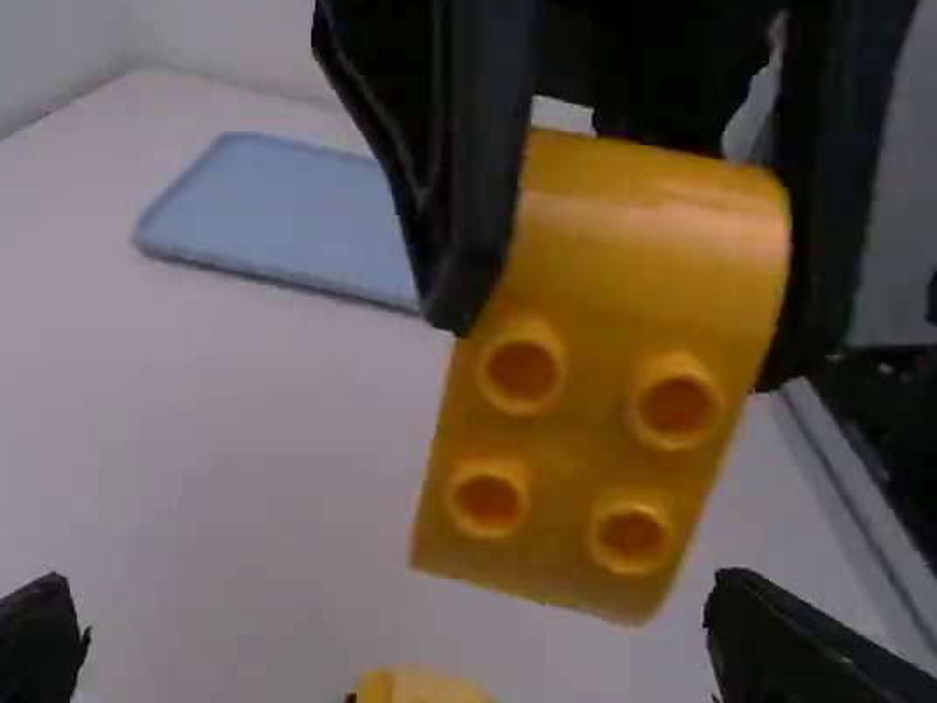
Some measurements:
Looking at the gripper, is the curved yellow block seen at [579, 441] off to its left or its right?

Hmm, right.

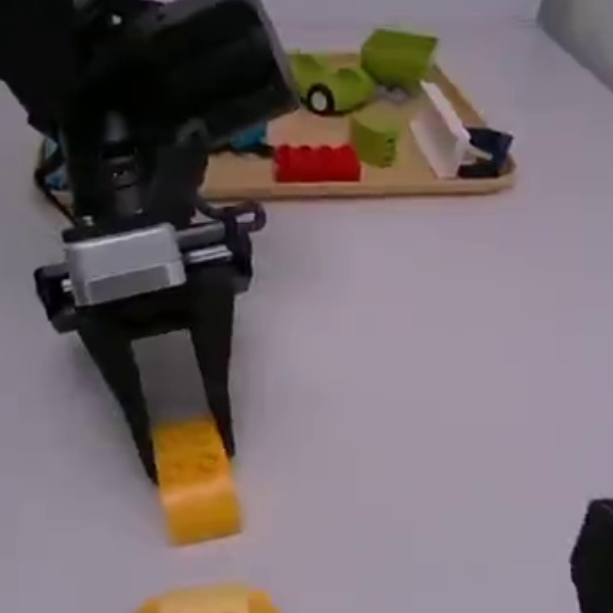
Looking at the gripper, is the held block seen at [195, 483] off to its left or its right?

Hmm, left.

